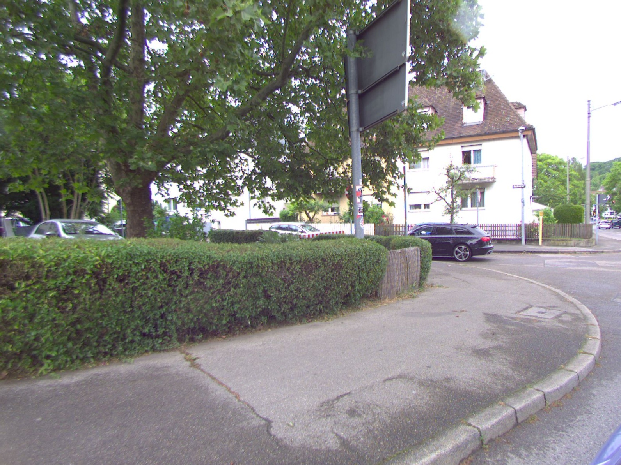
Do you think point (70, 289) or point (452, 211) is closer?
point (70, 289)

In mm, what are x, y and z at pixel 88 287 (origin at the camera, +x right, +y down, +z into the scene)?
(-1949, 464, 3499)

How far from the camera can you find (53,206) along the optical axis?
20703mm

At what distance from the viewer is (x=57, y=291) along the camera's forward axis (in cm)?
335

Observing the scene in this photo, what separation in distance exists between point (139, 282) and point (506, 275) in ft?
29.8

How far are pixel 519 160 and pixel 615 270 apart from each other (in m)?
14.3

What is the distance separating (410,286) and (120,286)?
17.2 ft

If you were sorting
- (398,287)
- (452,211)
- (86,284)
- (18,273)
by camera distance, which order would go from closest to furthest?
(18,273)
(86,284)
(398,287)
(452,211)

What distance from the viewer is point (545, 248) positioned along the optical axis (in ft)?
60.8

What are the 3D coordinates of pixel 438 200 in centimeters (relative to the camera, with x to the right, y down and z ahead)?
(905, -218, 2691)

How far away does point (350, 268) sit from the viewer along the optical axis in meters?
5.60

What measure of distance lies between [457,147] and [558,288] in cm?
1960

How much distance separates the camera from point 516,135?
24.1 m

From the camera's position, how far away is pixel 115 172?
371 inches

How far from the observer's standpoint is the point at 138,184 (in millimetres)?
9098

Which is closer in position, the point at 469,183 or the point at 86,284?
the point at 86,284

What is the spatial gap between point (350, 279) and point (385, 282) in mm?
1259

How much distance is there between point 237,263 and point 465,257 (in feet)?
41.5

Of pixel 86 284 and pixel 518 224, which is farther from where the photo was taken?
pixel 518 224

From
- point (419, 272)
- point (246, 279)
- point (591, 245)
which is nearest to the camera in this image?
point (246, 279)

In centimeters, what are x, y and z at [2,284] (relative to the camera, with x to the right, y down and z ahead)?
(-254, 41, 331)

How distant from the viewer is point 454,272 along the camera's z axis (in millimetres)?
10590

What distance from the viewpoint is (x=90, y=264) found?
3.45 m
